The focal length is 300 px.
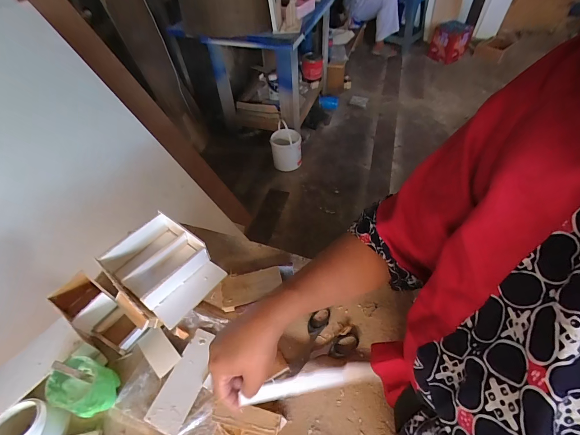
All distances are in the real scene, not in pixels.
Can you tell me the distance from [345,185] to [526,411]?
212.7 cm

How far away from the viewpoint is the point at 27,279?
0.798 meters

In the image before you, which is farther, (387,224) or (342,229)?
(342,229)

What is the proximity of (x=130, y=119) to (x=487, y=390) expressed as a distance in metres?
1.247

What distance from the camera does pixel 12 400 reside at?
0.375 metres

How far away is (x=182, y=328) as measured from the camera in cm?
48.1

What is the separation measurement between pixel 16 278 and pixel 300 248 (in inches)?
54.96

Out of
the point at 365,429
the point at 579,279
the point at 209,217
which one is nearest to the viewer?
the point at 579,279

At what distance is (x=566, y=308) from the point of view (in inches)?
6.46

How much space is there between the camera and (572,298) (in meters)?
0.165

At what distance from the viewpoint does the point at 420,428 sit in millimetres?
302

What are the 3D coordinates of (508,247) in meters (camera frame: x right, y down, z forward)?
(0.149, 0.020, 0.206)

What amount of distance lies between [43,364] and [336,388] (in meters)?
0.392

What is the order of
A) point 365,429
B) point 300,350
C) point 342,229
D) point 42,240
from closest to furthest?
point 365,429
point 300,350
point 42,240
point 342,229

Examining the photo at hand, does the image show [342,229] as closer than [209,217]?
No

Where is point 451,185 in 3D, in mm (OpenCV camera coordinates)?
(146, -29, 274)

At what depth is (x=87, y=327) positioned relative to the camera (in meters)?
0.473

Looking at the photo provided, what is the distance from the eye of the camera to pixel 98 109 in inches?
42.32

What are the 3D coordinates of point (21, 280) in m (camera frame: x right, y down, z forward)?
(-0.704, 0.166, 0.792)

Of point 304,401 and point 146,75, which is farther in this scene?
point 146,75

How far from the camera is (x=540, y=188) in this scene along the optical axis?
18.4cm

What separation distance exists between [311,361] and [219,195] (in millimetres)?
1591

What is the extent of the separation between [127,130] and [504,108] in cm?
122.0
